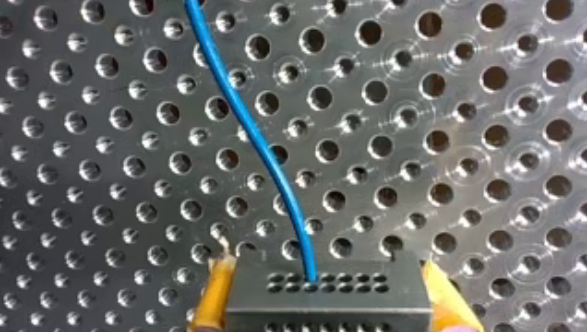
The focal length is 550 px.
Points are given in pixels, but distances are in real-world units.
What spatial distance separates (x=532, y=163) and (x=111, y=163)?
0.533 ft

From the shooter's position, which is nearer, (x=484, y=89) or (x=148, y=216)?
(x=484, y=89)

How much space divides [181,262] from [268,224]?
4.3 centimetres

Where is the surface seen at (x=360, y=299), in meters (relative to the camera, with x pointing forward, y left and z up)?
(0.109, -0.013, -0.027)

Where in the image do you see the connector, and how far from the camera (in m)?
[327,301], 0.109 m

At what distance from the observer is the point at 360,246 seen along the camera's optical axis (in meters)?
0.22

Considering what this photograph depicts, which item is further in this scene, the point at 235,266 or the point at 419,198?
the point at 419,198

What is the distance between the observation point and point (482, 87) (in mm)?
189

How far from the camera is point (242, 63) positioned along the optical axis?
0.21 metres

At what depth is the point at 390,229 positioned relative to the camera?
0.21m

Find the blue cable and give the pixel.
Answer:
(240, 111)

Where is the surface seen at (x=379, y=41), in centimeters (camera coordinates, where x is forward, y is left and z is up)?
(19.2, -2.9, 4.3)

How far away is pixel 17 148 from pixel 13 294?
0.240ft

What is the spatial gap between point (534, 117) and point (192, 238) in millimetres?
140

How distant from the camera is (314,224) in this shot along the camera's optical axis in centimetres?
22.2

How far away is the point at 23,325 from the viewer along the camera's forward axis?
269mm

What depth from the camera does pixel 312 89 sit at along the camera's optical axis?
0.666 feet

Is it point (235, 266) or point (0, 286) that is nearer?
point (235, 266)

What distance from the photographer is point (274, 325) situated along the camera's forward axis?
0.11 m
